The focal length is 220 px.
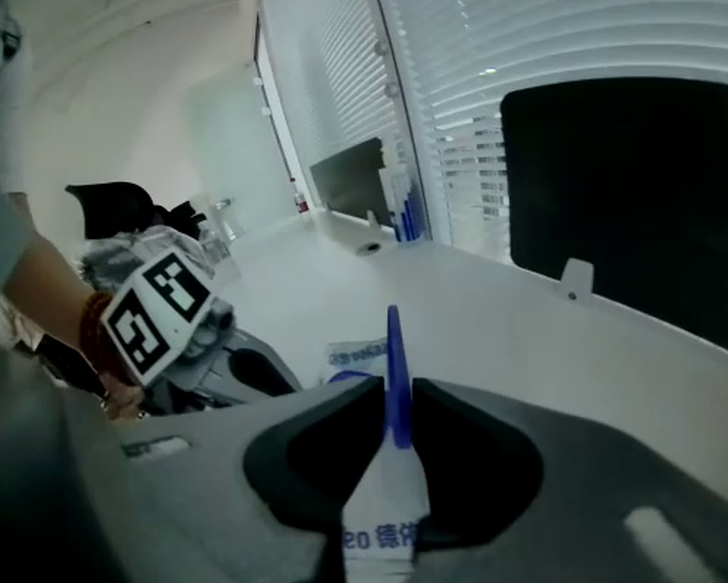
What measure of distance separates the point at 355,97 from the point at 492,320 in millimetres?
605

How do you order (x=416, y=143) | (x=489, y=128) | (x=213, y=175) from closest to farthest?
(x=489, y=128) → (x=416, y=143) → (x=213, y=175)

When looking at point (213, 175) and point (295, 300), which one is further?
point (213, 175)

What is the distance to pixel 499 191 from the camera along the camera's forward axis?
0.902 feet

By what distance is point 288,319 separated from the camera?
39.4cm

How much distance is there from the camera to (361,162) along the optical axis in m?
0.542

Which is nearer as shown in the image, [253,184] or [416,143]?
[416,143]

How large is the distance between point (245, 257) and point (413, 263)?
2.403 ft

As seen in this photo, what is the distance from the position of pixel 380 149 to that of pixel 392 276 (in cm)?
29.2

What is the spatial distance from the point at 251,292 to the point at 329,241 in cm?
27.4

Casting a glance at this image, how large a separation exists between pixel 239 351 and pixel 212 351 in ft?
0.101

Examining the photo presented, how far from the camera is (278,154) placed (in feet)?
6.061

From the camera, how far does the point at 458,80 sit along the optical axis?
8.81 inches

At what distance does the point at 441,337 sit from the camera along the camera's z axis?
25.4cm

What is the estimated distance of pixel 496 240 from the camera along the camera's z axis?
12.71 inches

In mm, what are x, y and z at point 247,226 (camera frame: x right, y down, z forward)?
(-1191, -620, 2091)

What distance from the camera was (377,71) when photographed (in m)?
0.332

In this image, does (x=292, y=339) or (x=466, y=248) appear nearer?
(x=292, y=339)

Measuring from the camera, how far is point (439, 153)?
35.0 centimetres

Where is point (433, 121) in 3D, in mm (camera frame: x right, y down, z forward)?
(118, -305, 315)

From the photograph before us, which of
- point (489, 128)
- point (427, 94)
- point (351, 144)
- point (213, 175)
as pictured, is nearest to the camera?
point (489, 128)

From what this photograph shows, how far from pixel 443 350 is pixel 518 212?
200mm

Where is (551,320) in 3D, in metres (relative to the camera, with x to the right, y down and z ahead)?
(0.216, 0.041, 0.206)
